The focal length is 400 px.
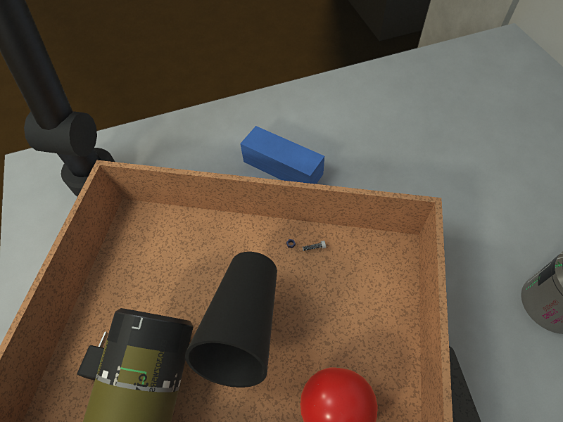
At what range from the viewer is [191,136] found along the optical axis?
0.60 meters

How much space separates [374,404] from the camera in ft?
1.15

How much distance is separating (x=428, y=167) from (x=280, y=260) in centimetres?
24.5

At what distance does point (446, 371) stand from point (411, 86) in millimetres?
452

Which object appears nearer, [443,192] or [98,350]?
[98,350]

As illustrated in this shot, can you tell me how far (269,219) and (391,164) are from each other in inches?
7.45

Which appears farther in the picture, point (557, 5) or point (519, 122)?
point (557, 5)

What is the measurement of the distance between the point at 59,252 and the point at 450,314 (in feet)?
1.40

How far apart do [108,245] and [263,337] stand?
10.42 inches

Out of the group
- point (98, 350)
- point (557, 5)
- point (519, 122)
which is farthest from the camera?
point (557, 5)

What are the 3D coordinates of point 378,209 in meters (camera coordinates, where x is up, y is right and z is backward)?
(0.001, 0.111, -0.463)

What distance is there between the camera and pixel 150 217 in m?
0.52

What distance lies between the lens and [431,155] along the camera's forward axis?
56.6 centimetres

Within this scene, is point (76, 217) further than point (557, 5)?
No

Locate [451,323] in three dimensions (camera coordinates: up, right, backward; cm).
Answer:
(-12.3, 18.5, -44.1)

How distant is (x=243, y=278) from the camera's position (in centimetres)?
38.0

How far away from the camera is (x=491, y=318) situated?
1.450ft

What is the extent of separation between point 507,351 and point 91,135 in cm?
53.0

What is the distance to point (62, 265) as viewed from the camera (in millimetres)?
434

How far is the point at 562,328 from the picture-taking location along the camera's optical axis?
413 millimetres

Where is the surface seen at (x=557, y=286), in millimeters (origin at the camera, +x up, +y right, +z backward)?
(-72, 262, -384)

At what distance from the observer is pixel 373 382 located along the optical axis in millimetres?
408

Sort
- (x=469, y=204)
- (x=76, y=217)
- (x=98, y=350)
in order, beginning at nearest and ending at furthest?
(x=98, y=350), (x=76, y=217), (x=469, y=204)
